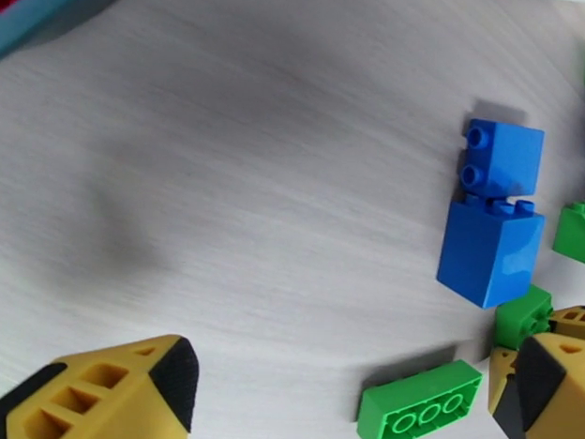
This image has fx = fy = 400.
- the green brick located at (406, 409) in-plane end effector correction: right: 2.8 cm, down: 8.8 cm
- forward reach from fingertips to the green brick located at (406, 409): 3.6 cm
